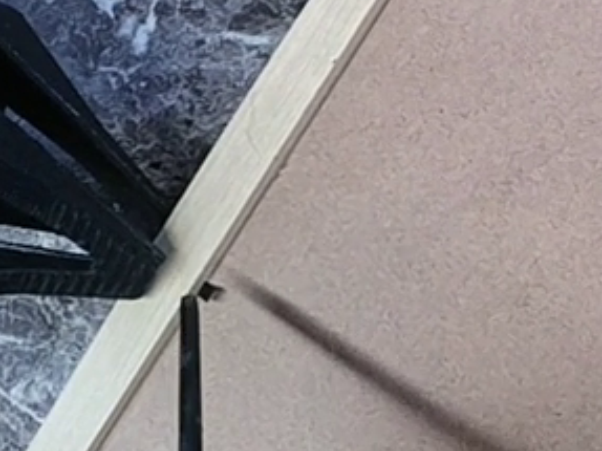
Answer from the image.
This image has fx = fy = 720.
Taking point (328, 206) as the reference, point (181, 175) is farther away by 4.2 cm.
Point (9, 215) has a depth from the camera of 19.5 cm.
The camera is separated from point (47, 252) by 17.8 cm.
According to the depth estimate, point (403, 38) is 18.5 cm from the camera.
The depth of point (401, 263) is 17.2 cm.
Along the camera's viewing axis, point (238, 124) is 19.3 cm out.
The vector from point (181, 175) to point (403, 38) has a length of 8.2 cm.
